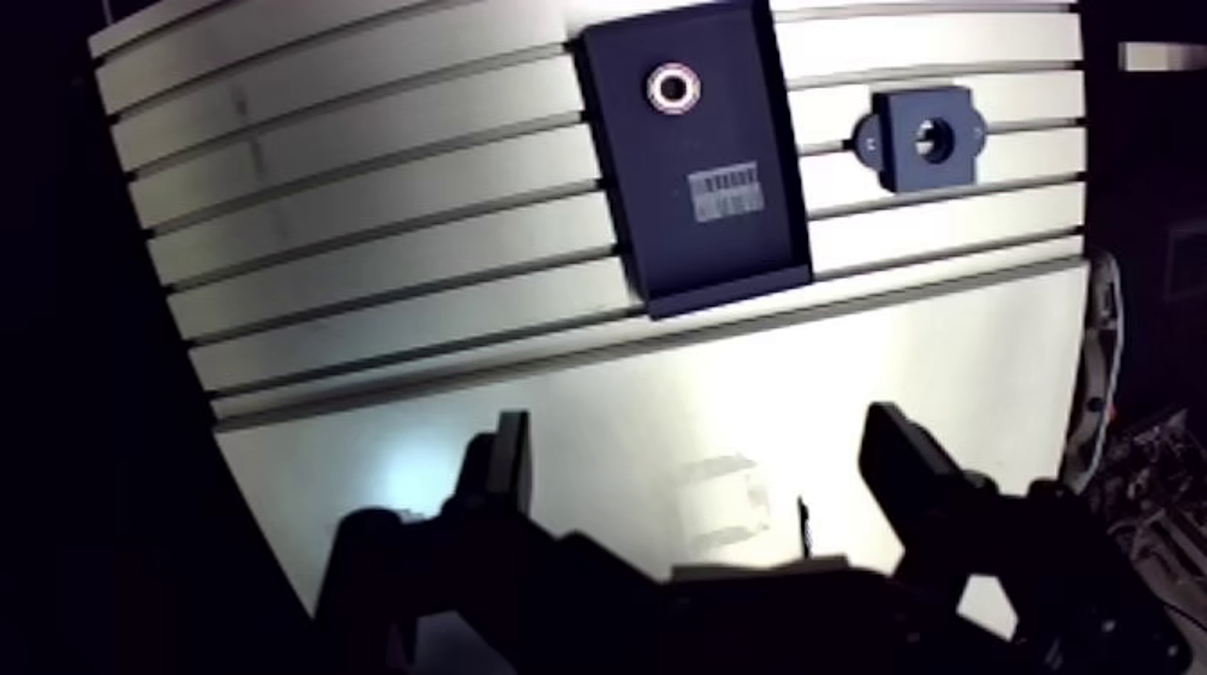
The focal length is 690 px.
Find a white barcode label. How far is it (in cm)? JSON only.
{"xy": [726, 189], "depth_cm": 47.3}
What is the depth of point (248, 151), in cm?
45.3
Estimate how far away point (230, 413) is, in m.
0.542
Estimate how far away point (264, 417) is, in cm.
53.7
